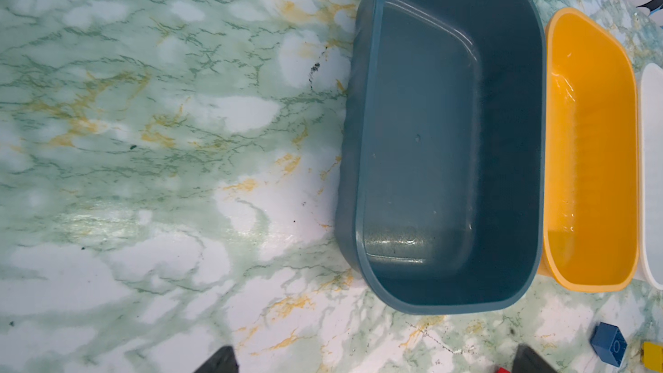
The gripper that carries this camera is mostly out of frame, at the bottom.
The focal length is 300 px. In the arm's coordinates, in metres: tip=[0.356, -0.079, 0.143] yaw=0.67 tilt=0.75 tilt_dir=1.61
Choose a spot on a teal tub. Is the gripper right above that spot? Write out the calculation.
Teal tub: at (446, 146)
Going straight down, the gripper lands at: (276, 289)
Gap right in the image ≈ 0.148 m
Gap up in the image ≈ 0.107 m
Image right, in the arm's axes = (cos(yaw), sin(yaw)) = (cos(0.67), sin(0.67)) = (0.784, 0.621)
Image up, in the arm's axes = (-sin(yaw), cos(yaw)) = (-0.621, 0.784)
Move = gap right · image right + gap up · image up = 0.148 · (0.784, 0.621) + 0.107 · (-0.621, 0.784) = (0.050, 0.176) m
Target = tip + move = (0.356, -0.079) + (0.050, 0.176) = (0.406, 0.097) m
Length of the move = √(0.050² + 0.176²) = 0.183 m
Lined up (within 0.02 m)? 0.183 ≥ 0.02, so no
